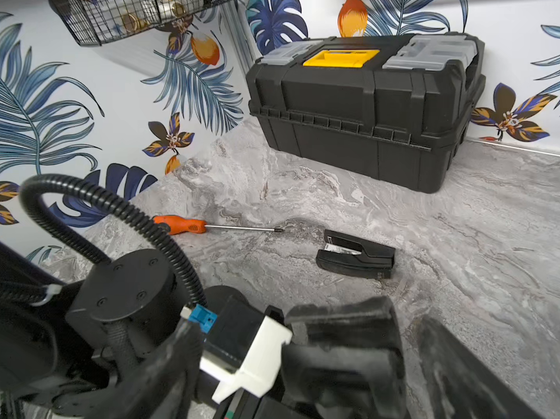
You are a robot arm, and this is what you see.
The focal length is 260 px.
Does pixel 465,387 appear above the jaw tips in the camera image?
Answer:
no
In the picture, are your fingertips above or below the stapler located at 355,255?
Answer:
below
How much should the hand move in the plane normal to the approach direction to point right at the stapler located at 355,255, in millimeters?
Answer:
right by 54; down by 146
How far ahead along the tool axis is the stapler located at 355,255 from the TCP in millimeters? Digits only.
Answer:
215
